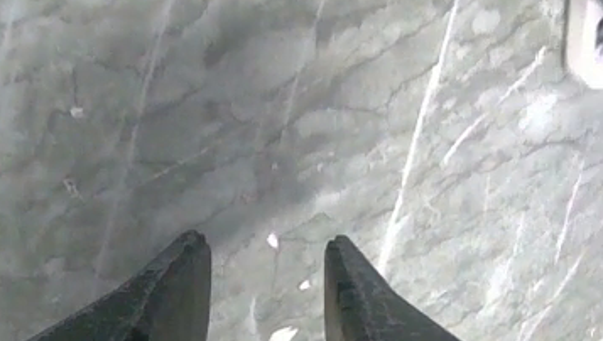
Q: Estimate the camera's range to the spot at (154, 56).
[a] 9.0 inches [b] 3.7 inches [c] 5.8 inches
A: [c] 5.8 inches
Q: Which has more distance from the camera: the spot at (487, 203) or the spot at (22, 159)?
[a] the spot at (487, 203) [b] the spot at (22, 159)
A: [a] the spot at (487, 203)
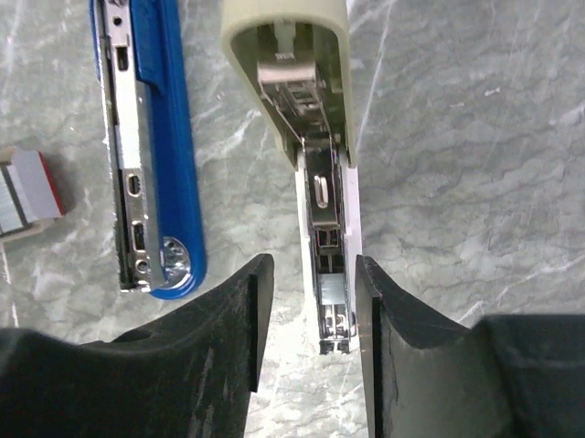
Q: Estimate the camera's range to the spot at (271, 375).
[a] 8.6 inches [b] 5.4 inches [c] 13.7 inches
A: [a] 8.6 inches
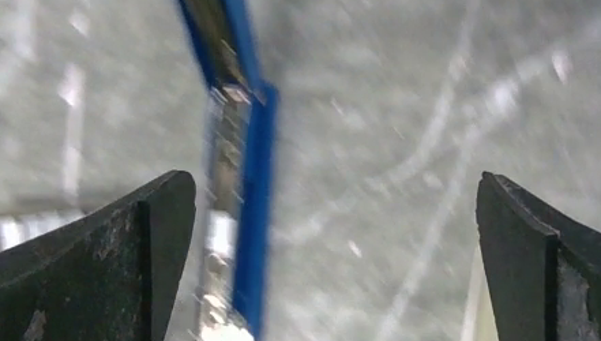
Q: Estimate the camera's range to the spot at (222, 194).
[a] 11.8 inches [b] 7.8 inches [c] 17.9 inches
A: [a] 11.8 inches
